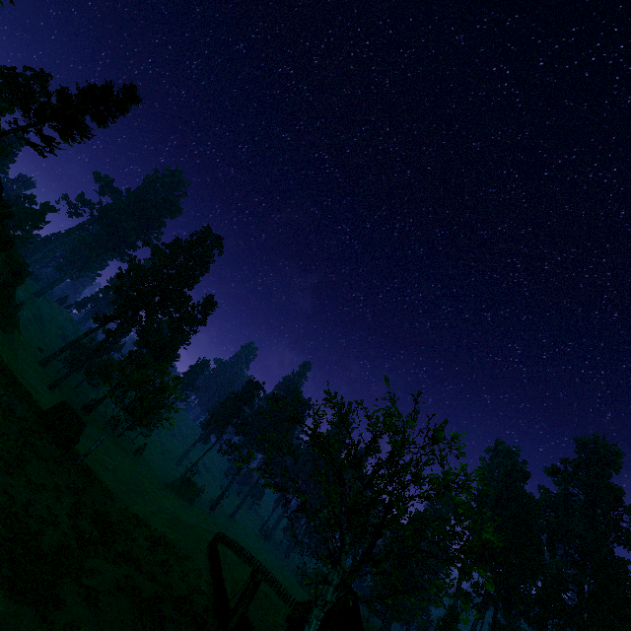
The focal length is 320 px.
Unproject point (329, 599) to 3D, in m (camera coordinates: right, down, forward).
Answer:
(0.67, 13.37, 14.83)

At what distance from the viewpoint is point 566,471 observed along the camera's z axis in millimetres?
75375

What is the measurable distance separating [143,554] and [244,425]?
190ft

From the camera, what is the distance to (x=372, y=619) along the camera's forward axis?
75.4 m

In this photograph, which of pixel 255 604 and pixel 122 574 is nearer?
pixel 122 574

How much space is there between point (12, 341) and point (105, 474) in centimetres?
1734

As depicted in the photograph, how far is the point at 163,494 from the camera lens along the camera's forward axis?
5122 cm

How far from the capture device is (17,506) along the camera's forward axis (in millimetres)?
15992

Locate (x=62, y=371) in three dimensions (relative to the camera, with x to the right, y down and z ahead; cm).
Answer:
(-5611, 1236, 7000)

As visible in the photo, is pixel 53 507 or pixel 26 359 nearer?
pixel 53 507

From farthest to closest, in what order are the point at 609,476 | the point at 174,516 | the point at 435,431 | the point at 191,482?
the point at 609,476
the point at 191,482
the point at 174,516
the point at 435,431

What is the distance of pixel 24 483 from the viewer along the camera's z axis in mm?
18125

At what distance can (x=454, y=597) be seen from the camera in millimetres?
13039

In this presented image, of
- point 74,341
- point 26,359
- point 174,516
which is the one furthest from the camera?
point 74,341

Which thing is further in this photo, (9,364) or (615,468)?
(615,468)

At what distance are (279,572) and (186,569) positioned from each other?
158 ft

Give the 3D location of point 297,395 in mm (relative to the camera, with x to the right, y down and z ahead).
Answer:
(-1098, 4835, 18984)

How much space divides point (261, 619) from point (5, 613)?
37.3 meters

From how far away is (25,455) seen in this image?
20.1 meters

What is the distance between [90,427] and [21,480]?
42.8m

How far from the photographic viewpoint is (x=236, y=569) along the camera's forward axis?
4028 cm

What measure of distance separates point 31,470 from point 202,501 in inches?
2651

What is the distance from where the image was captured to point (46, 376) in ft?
174
